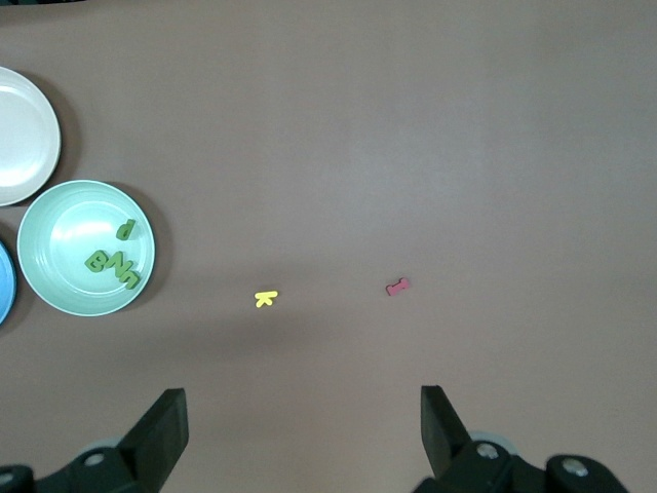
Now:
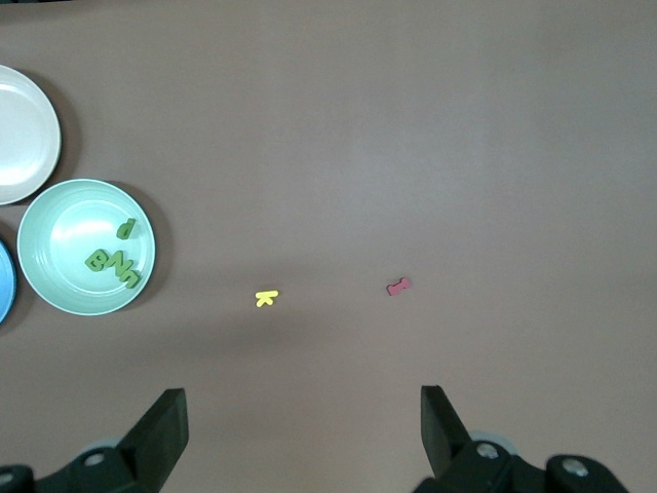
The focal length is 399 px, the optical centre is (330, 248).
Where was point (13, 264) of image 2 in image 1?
[13, 265]
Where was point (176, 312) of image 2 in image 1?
[175, 313]
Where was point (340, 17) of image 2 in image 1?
[339, 19]
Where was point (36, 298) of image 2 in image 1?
[36, 299]
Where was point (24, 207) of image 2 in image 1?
[23, 209]
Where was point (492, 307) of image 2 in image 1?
[491, 307]
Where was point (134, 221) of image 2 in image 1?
[134, 222]
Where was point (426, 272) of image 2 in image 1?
[425, 272]
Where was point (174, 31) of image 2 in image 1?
[173, 32]
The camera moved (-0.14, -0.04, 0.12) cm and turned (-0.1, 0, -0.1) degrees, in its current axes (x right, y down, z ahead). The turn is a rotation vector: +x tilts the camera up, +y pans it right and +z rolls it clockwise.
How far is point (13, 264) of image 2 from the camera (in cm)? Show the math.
In image 1: (13, 265)
Lens distortion: small
Without the rotation = (13, 265) rotated by (0.1, 0, 0.1) degrees = (13, 264)
Parallax in x = 13 - 13 = 0 px, too small to triangulate
Depth ≈ 59.6 cm
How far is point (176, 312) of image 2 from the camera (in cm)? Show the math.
In image 1: (175, 313)
Lens distortion: small
Without the rotation = (175, 313) rotated by (0.1, 0, 0.1) degrees = (175, 312)
Parallax in x = 175 - 176 = -1 px, too small to triangulate
Depth ≈ 60.5 cm
